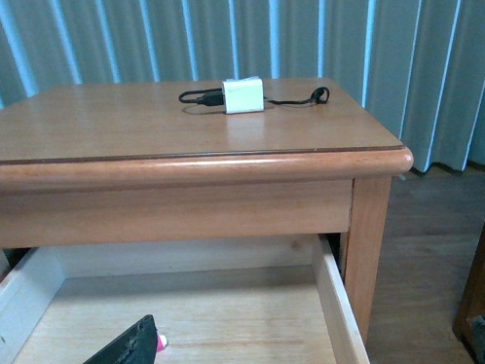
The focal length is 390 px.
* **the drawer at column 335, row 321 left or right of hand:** right
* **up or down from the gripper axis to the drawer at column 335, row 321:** down
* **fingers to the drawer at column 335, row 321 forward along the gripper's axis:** 21.9 centimeters
